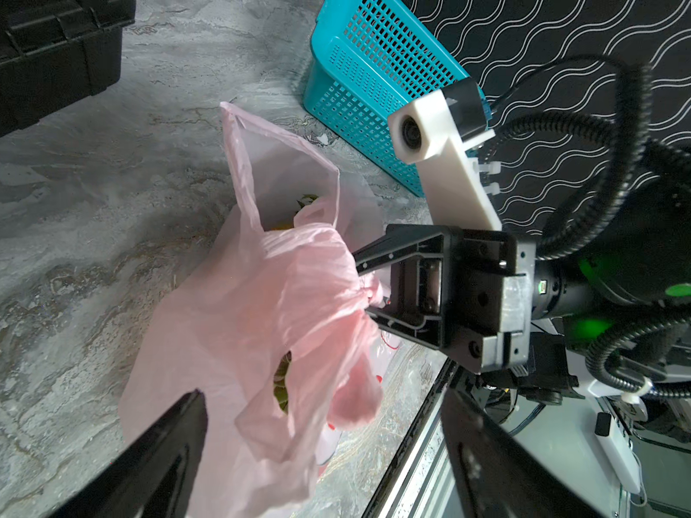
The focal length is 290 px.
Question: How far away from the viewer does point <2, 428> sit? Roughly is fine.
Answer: about 21 cm

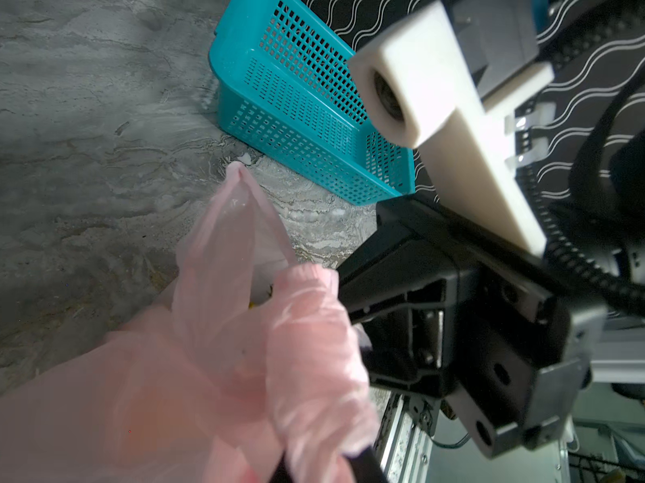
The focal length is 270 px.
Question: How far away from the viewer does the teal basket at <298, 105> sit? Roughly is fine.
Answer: about 50 cm

